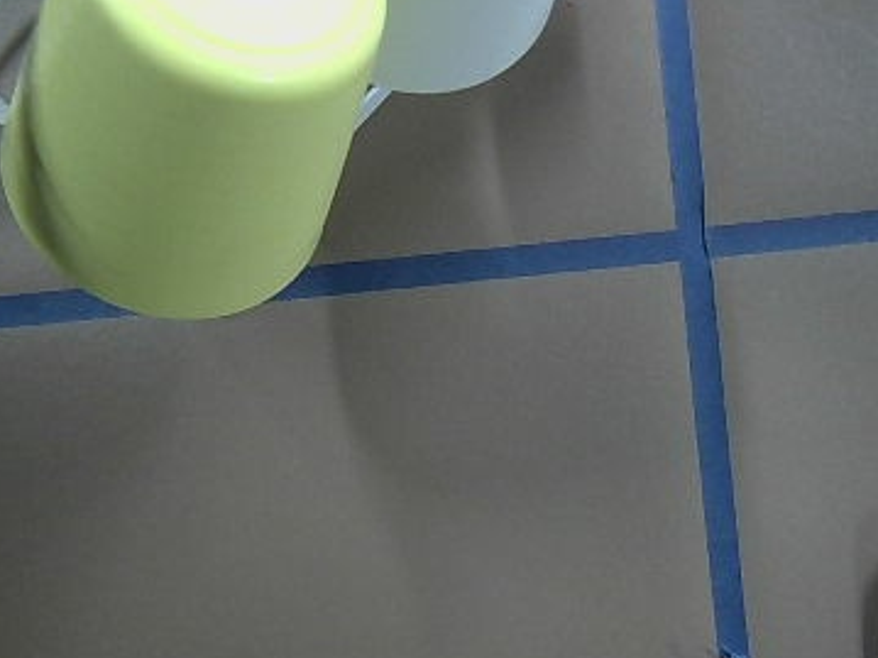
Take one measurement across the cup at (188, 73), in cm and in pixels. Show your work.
Actual size ≈ 6.1 cm
Edges: (37, 27), (353, 123)
Size in pixels = √((353 - 37)² + (123 - 27)²) = 330 px
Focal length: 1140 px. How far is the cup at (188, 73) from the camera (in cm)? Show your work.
Distance = focal length · actual size / size in pixels = 1140 · 6.1 / 330 = 21.1 cm
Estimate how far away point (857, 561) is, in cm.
36.1
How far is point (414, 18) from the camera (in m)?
0.242
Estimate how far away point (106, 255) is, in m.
0.241
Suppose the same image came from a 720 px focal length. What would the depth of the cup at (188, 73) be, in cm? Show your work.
Distance = focal length · actual size / size in pixels = 720 · 6.1 / 330 = 13.3 cm
